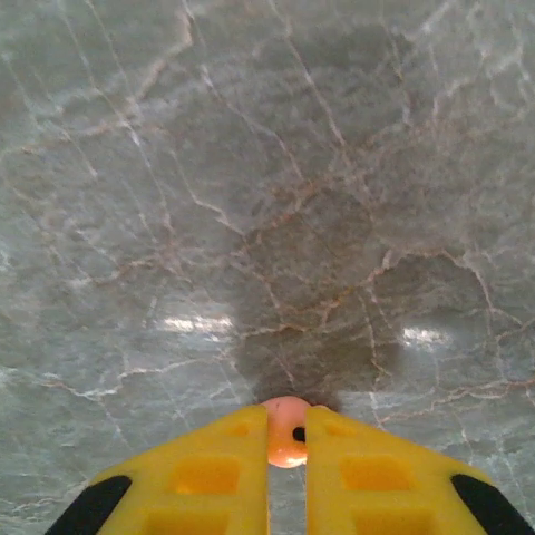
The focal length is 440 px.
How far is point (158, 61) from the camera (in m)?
0.081
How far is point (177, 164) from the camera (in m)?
0.088
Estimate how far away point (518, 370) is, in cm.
9.6
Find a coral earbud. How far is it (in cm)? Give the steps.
Position in the image: (284, 428)
Opposite edges: (284, 396), (293, 467)
Apparent size = sqrt((293 - 284)**2 + (467 - 396)**2) = 72 px
Physical size ~ 1.6 cm
Depth = focal length * physical size / apparent size = 440 * 1.6 / 72 = 9.8 cm
